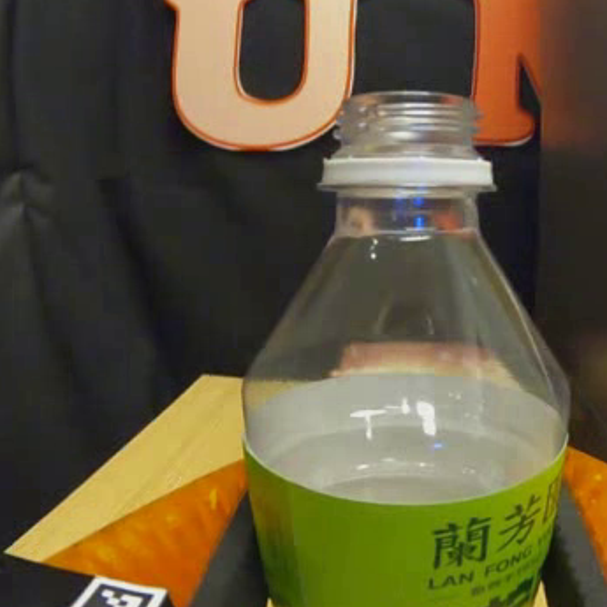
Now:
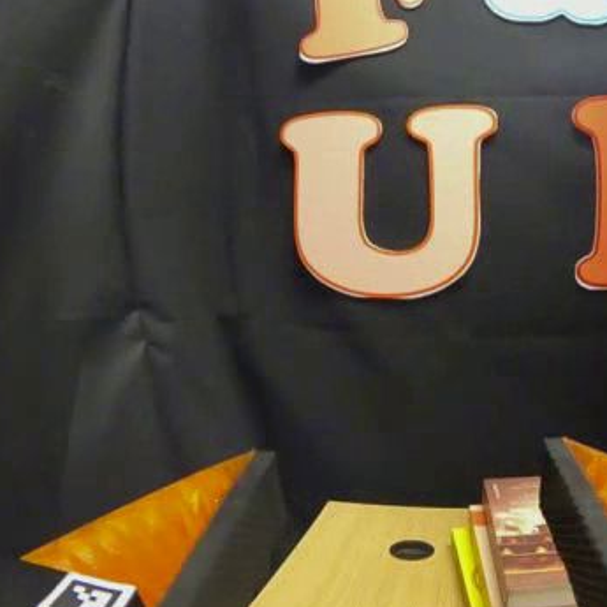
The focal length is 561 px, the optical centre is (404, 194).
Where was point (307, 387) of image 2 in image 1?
[182, 249]
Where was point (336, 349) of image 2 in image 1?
[211, 206]
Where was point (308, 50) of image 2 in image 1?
out of view
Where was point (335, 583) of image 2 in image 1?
[189, 442]
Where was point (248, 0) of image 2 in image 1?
out of view
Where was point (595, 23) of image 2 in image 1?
out of view
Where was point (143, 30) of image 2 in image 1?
out of view
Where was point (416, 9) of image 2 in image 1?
out of view
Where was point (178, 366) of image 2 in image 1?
[58, 228]
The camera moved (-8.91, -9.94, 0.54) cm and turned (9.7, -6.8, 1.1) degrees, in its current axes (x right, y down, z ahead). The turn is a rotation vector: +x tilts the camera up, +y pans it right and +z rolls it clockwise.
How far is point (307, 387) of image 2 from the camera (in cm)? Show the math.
In image 1: (182, 249)
Lens distortion: too large to triangulate
Depth by eye ≈ 81.0 cm
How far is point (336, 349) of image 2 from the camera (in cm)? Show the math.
In image 1: (211, 206)
Lens distortion: too large to triangulate
Depth by eye ≈ 80.4 cm
